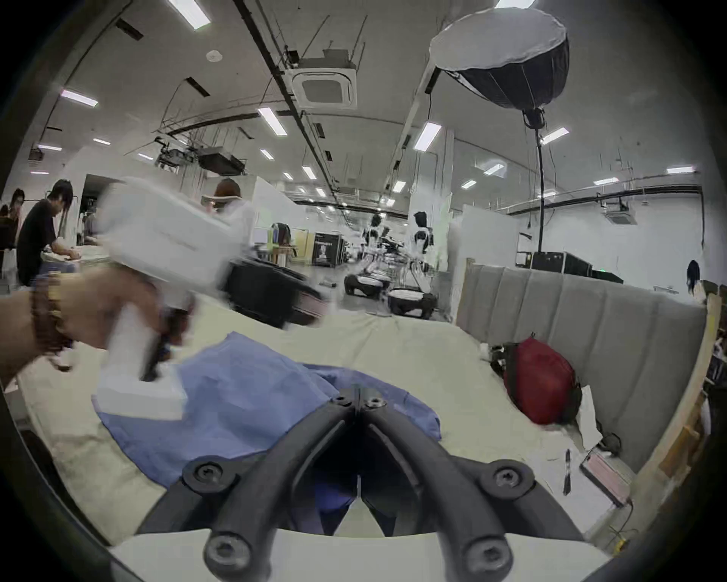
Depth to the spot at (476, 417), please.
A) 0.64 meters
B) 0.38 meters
B
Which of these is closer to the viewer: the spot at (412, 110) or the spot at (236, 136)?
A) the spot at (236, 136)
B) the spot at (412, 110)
B
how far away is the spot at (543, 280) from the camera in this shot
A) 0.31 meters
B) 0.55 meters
B
